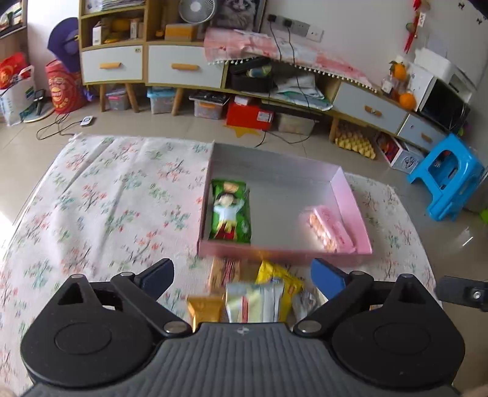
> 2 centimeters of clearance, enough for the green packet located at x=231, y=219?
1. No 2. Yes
1
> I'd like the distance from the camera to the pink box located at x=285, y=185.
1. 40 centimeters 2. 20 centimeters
1
